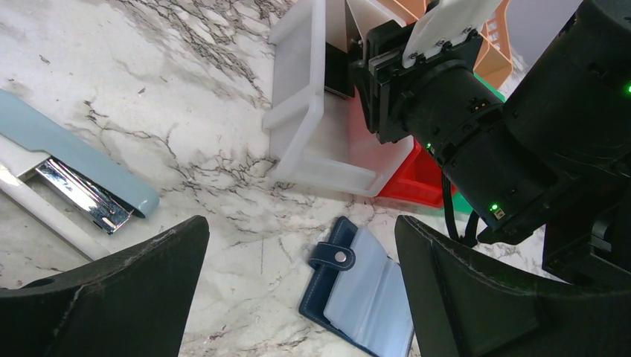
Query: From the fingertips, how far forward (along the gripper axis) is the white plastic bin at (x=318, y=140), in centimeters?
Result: roughly 16.5 centimeters
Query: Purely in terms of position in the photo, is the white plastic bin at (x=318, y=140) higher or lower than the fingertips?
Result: higher
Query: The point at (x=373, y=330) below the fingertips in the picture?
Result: yes
